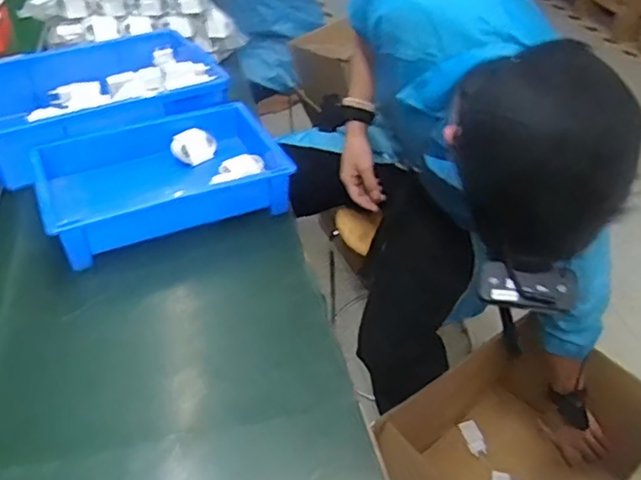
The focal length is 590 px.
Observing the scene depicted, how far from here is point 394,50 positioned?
0.787m

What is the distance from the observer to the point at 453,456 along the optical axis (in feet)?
3.956

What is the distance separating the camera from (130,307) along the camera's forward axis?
0.689m

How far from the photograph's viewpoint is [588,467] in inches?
46.30

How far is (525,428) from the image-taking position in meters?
1.229

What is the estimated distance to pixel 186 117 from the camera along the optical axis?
86.8cm

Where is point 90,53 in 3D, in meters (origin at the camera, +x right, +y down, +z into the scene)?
(-0.394, -0.320, 1.007)

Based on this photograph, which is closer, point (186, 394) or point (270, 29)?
point (186, 394)

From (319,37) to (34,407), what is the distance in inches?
46.54

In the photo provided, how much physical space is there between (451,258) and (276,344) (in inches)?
25.91

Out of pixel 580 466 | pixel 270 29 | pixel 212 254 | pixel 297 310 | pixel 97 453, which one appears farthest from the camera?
pixel 270 29

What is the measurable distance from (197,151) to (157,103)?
0.090m

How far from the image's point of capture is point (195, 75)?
0.906 meters

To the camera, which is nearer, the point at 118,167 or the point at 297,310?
the point at 297,310

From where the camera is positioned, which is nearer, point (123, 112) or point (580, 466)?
point (123, 112)

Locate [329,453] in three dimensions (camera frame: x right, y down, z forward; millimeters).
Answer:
(9, 198, 546)

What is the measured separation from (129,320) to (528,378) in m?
0.859

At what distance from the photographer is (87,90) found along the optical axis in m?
1.001

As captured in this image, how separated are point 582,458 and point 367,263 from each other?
0.584 m

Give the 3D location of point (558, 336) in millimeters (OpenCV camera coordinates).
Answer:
(405, 164, 1002)

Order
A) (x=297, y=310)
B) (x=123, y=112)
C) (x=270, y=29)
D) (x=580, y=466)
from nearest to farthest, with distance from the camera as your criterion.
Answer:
(x=297, y=310) → (x=123, y=112) → (x=580, y=466) → (x=270, y=29)

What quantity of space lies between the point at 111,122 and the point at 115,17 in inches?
13.80

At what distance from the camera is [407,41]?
761mm
